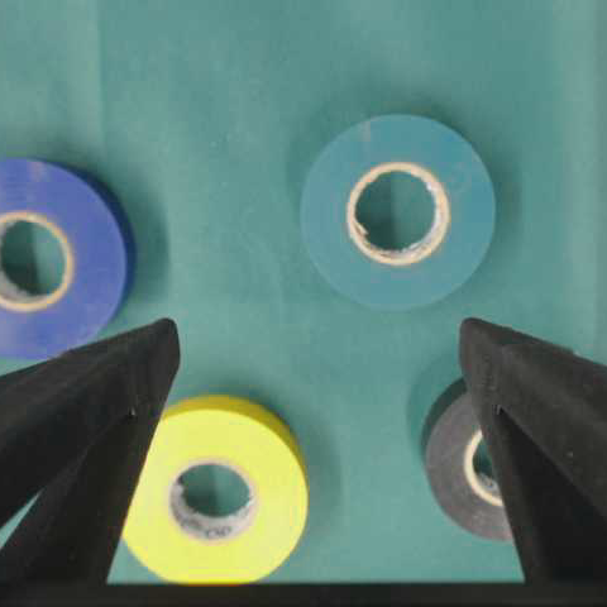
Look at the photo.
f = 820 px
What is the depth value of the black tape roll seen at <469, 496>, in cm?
~31.3 cm
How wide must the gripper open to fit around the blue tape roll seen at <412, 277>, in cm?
~6.9 cm
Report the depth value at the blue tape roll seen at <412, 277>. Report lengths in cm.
~30.6 cm
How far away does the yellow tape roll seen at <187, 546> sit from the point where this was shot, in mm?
~322 mm
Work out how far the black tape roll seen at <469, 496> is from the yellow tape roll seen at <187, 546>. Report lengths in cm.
~11.1 cm
